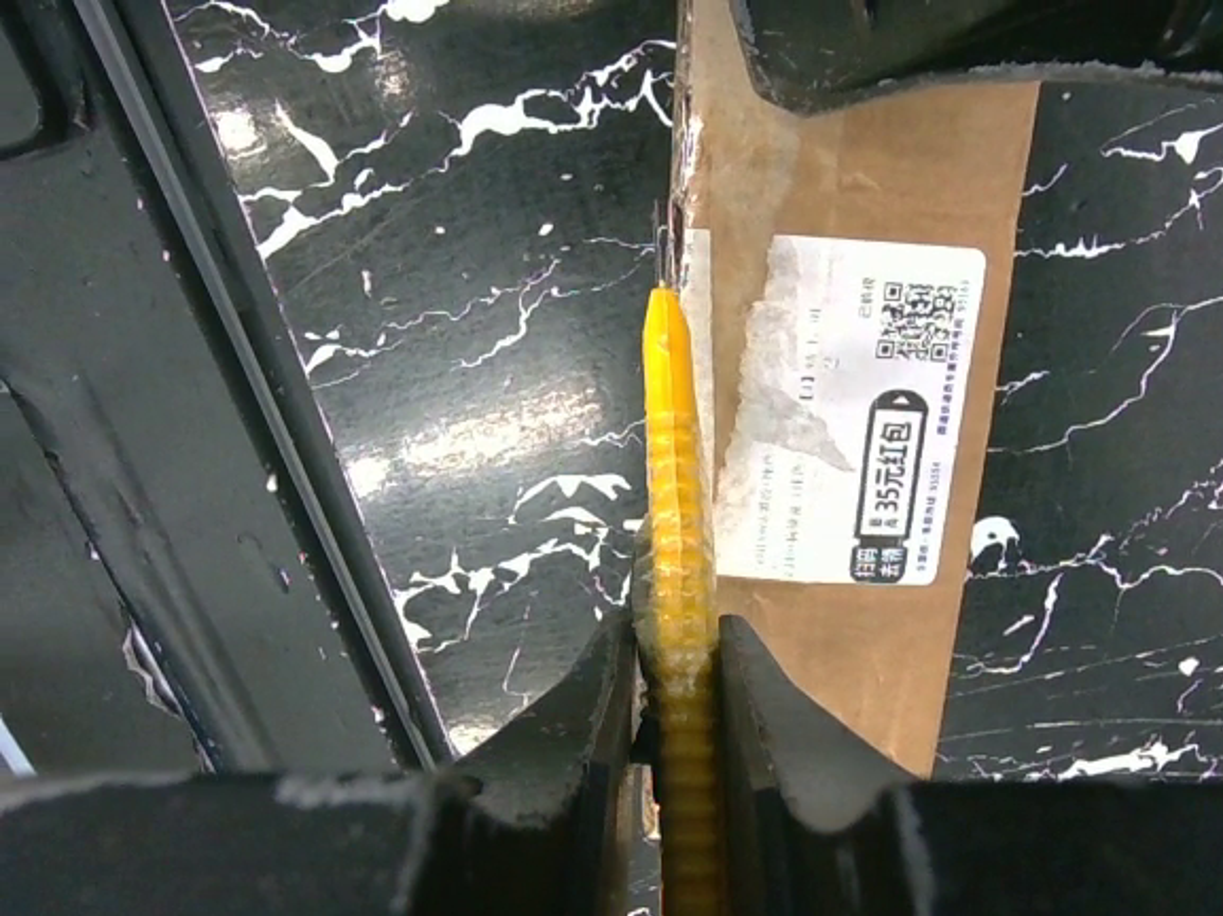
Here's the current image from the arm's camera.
the white shipping label at pixel 836,478 physical width - 4.9 cm
depth reading for the white shipping label at pixel 836,478 - 18.5 cm
the white shipping label at pixel 836,478 len - 7.5 cm
